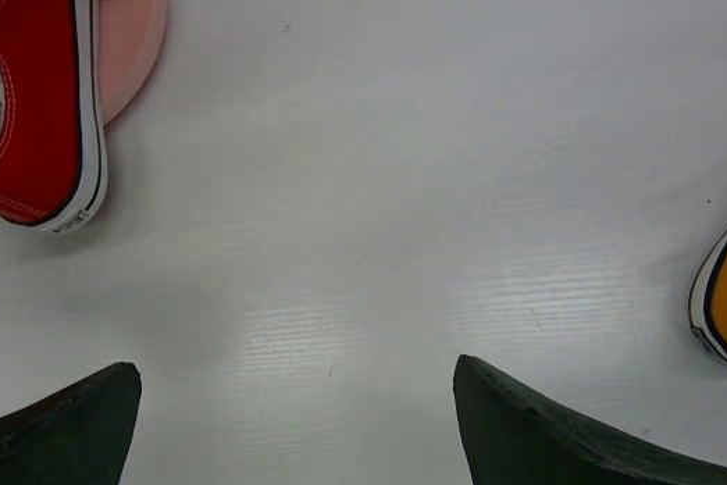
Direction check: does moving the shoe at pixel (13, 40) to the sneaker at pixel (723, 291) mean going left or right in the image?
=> right
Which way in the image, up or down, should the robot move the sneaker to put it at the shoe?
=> up
